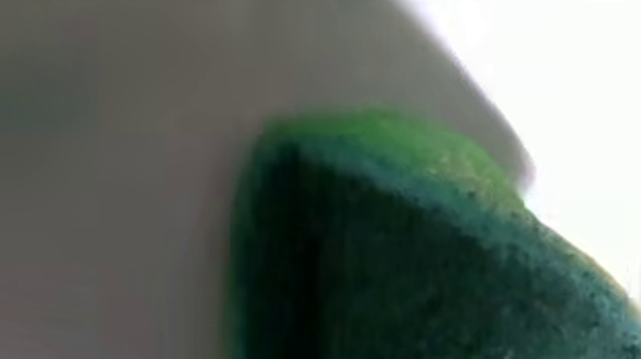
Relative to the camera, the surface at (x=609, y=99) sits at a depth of 112 millimetres.
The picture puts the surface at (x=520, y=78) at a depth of 103 millimetres.
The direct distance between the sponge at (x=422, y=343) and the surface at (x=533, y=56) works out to 50 millimetres.
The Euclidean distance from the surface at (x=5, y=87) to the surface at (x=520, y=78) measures 71 millimetres.
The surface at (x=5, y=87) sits 71 millimetres from the camera.
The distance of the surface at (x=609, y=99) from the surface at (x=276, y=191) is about 61 millimetres.
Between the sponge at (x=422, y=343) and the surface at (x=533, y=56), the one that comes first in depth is the sponge at (x=422, y=343).
